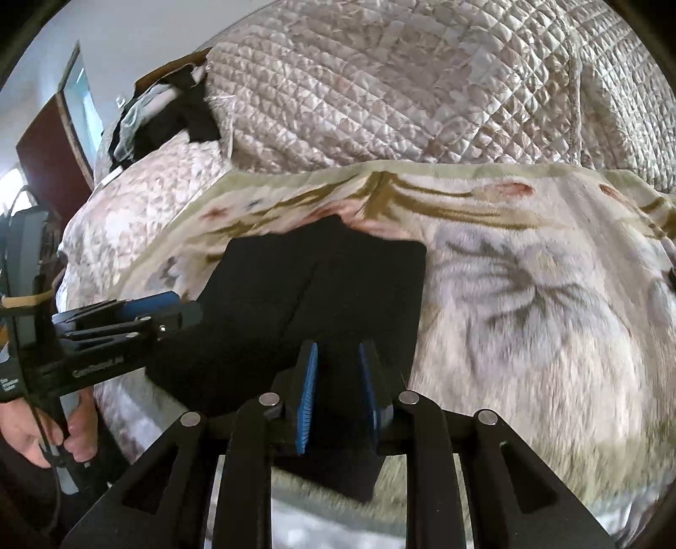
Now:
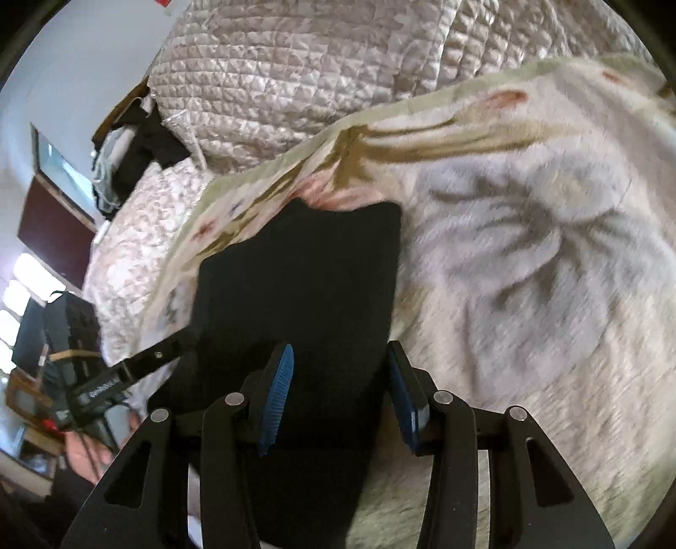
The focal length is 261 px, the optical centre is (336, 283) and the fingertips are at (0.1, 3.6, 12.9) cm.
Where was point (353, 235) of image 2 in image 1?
[390, 256]
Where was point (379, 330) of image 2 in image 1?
[408, 329]
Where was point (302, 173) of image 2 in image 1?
[333, 195]
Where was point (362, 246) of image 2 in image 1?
[396, 266]
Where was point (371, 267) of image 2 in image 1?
[403, 282]
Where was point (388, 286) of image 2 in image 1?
[417, 301]
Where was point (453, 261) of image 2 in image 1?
[461, 292]
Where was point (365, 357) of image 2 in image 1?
[391, 353]
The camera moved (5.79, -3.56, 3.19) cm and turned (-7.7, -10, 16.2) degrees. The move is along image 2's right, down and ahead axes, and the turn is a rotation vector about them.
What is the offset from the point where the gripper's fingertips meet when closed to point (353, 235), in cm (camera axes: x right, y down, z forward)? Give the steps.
Same point in image 1: (390, 256)
Lens distortion: small
Without the rotation = (390, 256) rotated by (7.7, 10, -16.2) degrees = (426, 196)
Parallax in x = 426 - 353 = 73 px
Pixels from centre = 426 - 336 = 90 px
Depth = (focal length * move right - pixels from centre * move ahead) / parallax = (261 * 5.79 - 90 * 3.19) / 73 = (1511.19 - 287.1) / 73 = 1224.09 / 73 = 16.8 cm
Right of the camera = (x - centre x) * depth / focal length = (353 - 336) * 16.8 / 261 = 1.1 cm
Down from the camera = (y - centre y) * depth / focal length = (235 - 283) * 16.8 / 261 = -3.1 cm
Offset = (right, down, depth) - fingertips = (1.1, -3.1, 16.8) - (0.1, 3.6, 12.9) = (1.0, -6.7, 3.9) cm
Would closing now pinch that exact spot? no
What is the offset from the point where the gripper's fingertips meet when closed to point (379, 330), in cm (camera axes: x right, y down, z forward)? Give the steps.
Same point in image 1: (408, 329)
Lens distortion: small
Without the rotation = (408, 329) rotated by (7.7, 10, -16.2) degrees = (464, 266)
Parallax in x = 464 - 379 = 85 px
Pixels from centre = 464 - 336 = 128 px
Depth = (focal length * move right - pixels from centre * move ahead) / parallax = (261 * 5.79 - 128 * 3.19) / 85 = (1511.19 - 408.32) / 85 = 1102.87 / 85 = 13.0 cm
Right of the camera = (x - centre x) * depth / focal length = (379 - 336) * 13.0 / 261 = 2.1 cm
Down from the camera = (y - centre y) * depth / focal length = (330 - 283) * 13.0 / 261 = 2.3 cm
Offset = (right, down, depth) - fingertips = (2.1, 2.3, 13.0) - (0.1, 3.6, 12.9) = (2.0, -1.3, 0.1) cm
Would closing now pinch that exact spot? maybe
